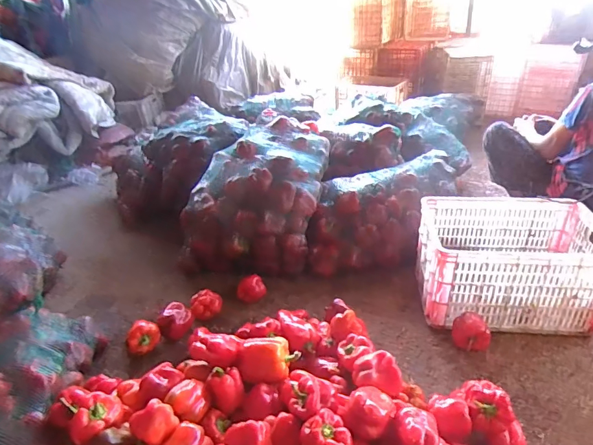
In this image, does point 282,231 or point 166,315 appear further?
point 282,231

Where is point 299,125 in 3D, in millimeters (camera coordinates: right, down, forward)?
(12, -417, 1806)

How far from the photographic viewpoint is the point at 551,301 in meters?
1.214

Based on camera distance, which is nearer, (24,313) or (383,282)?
(24,313)

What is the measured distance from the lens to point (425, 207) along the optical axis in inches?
56.54

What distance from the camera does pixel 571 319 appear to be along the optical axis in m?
1.248

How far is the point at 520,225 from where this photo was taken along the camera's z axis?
1467 millimetres

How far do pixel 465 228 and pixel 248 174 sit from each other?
2.607 ft

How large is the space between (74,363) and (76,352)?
0.104ft

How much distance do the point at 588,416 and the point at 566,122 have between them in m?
1.029

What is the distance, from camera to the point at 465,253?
1.181 meters

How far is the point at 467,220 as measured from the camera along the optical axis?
1.464 meters

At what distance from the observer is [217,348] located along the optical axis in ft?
3.237

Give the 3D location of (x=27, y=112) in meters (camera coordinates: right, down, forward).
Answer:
(-1.492, -0.608, 2.341)

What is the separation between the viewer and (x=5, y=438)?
87.8 cm

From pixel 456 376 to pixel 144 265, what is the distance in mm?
1127

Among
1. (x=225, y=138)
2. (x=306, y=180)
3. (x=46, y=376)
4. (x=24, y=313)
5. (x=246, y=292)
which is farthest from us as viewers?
(x=225, y=138)

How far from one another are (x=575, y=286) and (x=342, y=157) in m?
1.054

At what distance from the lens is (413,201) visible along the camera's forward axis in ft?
5.234

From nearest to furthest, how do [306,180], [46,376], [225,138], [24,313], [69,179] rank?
[46,376]
[24,313]
[306,180]
[225,138]
[69,179]

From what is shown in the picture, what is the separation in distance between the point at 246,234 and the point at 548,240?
1054mm

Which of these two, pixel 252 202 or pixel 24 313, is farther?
pixel 252 202

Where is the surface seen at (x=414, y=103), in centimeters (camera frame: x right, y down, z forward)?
(72.3, -73.1, 258.3)
